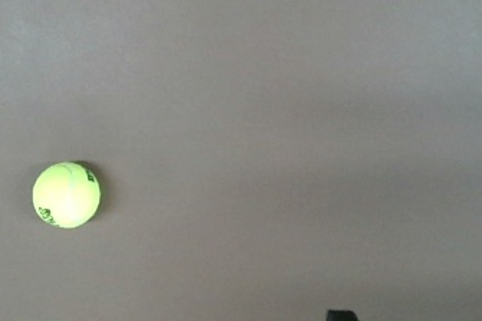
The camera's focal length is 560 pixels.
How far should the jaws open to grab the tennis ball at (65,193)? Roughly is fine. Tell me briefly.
Somewhere near 7 cm.
